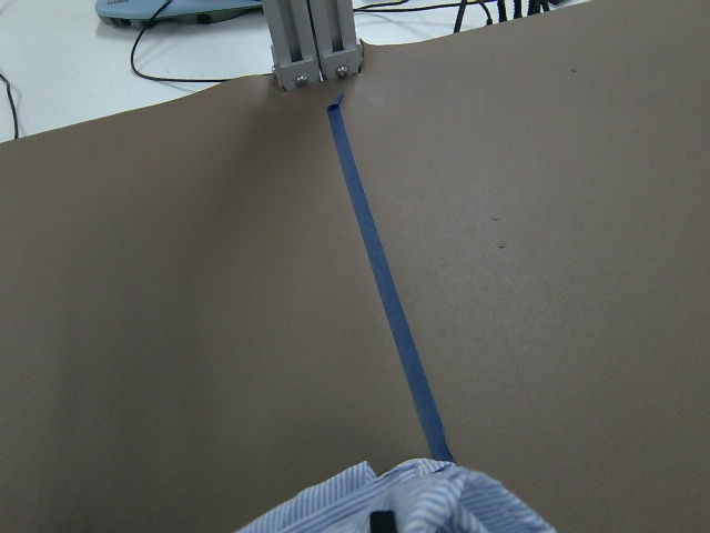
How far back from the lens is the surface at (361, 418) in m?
0.260
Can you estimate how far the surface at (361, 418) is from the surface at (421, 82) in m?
0.263
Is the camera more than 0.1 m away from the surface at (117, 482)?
Yes.
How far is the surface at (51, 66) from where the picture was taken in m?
0.634
